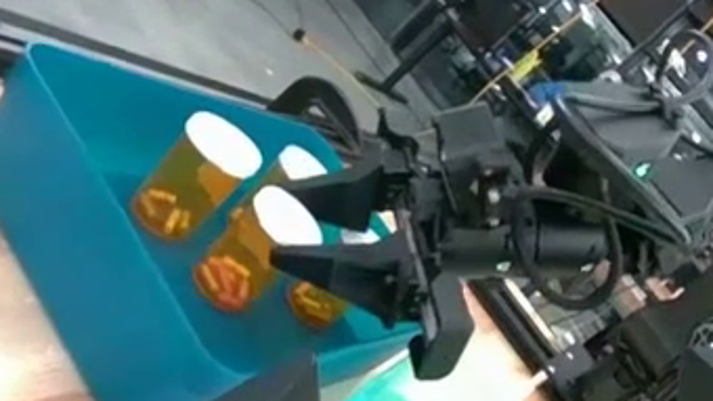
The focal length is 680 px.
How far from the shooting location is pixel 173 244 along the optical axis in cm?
42.3

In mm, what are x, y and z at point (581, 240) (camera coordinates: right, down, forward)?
(137, 24, 398)

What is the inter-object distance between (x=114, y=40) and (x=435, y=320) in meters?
2.15

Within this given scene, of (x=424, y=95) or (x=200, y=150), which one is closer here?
(x=200, y=150)

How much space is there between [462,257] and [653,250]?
0.405ft

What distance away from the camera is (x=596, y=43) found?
141.61 inches

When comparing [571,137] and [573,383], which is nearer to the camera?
[571,137]

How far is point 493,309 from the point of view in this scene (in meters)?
0.77

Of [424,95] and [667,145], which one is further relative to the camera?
[424,95]

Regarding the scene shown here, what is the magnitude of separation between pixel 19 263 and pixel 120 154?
112mm

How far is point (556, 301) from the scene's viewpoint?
16.44 inches

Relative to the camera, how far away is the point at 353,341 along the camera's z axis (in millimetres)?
488

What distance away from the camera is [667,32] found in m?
3.62

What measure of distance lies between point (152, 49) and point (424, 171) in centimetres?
218.3

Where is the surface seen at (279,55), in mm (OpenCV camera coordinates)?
(-352, -686, 3398)

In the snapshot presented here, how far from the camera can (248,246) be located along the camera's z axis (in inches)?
15.79

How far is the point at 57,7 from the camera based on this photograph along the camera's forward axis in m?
2.16

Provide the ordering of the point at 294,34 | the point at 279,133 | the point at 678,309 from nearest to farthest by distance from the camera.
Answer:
the point at 279,133 → the point at 678,309 → the point at 294,34

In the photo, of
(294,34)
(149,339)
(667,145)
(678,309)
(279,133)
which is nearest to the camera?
(149,339)

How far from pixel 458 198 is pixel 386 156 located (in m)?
0.07

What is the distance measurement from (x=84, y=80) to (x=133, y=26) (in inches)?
87.76

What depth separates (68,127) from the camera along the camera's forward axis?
30.3 centimetres

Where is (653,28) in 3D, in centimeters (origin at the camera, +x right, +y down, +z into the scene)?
(162.9, -94.3, 364.4)
